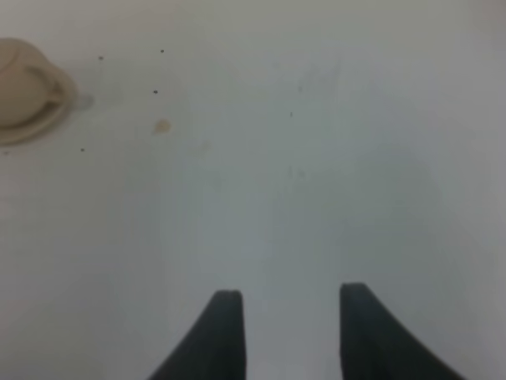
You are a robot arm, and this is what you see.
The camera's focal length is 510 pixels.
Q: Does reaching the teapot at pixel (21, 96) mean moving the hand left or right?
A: Left.
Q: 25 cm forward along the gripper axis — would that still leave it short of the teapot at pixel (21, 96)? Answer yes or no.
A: Yes.
